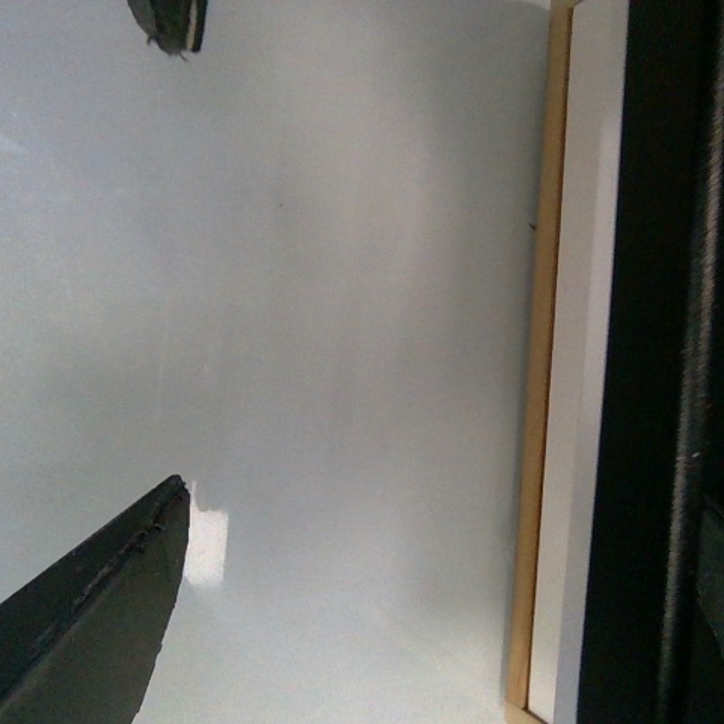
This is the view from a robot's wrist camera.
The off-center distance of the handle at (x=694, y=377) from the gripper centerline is 4 centimeters right.
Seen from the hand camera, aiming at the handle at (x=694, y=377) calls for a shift up.
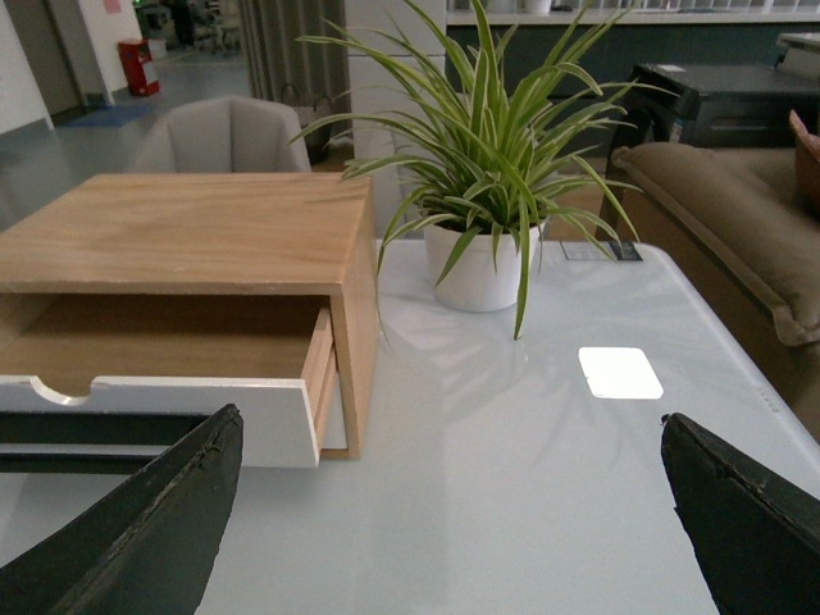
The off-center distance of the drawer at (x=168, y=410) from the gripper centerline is 17 centimeters left.
